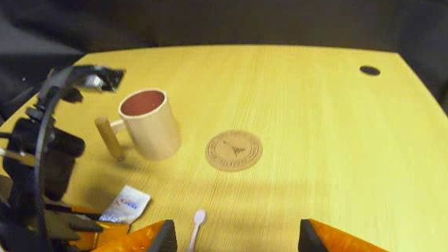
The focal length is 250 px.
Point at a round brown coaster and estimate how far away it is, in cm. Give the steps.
Pixel: (231, 149)
Endpoints: (206, 150), (262, 150)
Span in the image = 262 - 206 = 56 px
Physical span ≈ 8.6 cm
Depth = focal length × physical span / span in the image = 250 × 8.6 / 56 = 38.4 cm
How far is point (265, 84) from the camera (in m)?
0.53
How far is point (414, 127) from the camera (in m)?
0.35
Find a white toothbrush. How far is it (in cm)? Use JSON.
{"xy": [200, 213], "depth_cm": 27.9}
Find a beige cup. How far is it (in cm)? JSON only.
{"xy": [149, 122], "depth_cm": 33.3}
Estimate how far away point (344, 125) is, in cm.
38.9
